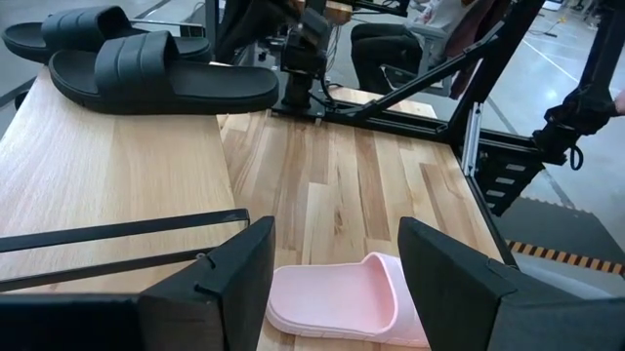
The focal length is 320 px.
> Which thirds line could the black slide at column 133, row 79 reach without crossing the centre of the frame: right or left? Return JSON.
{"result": "left"}
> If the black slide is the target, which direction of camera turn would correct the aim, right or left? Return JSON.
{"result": "left"}
